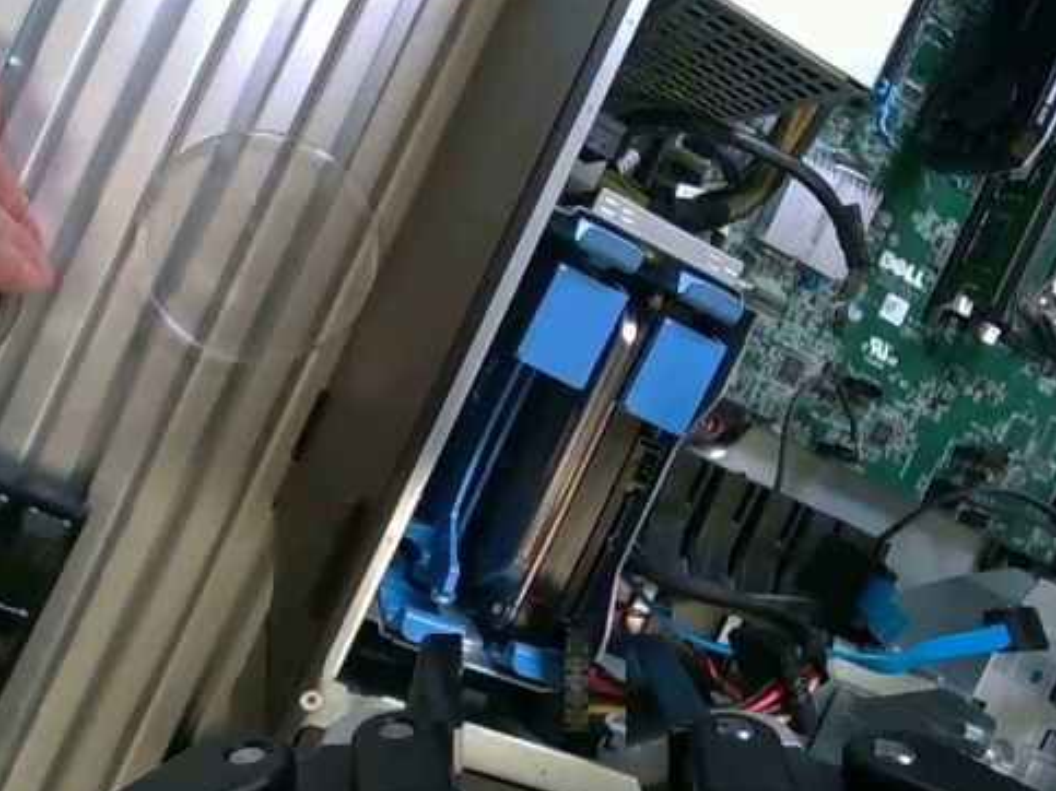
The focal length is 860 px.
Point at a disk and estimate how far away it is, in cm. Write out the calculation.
Pixel: (259, 248)
Endpoints: (246, 362), (269, 132)
Size in the image = √((269 - 246)² + (362 - 132)²) = 231 px
Real size ≈ 9.4 cm
Depth = focal length × real size / size in the image = 860 × 9.4 / 231 = 35.0 cm
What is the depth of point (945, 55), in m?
0.384
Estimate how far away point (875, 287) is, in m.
0.392
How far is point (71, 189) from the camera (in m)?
0.332
